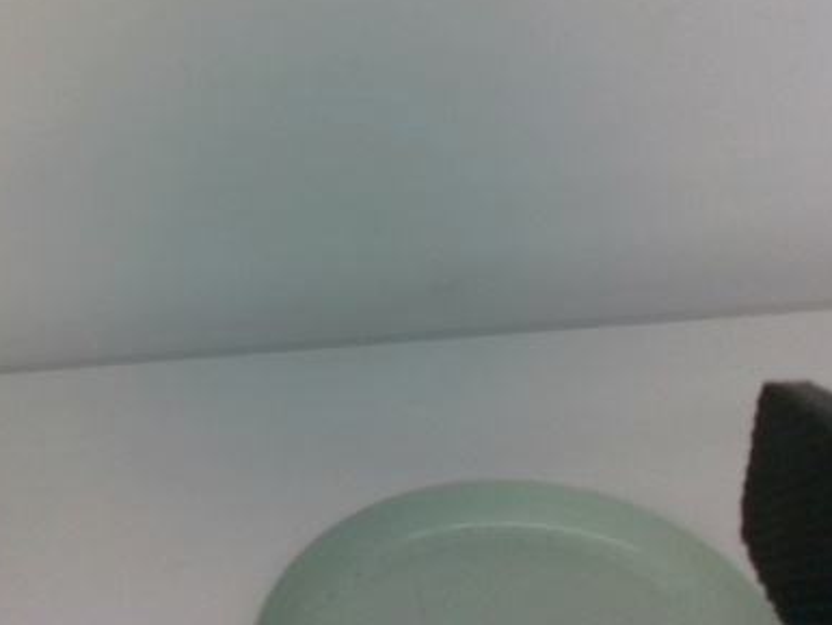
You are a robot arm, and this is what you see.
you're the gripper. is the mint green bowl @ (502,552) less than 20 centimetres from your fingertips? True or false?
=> False.
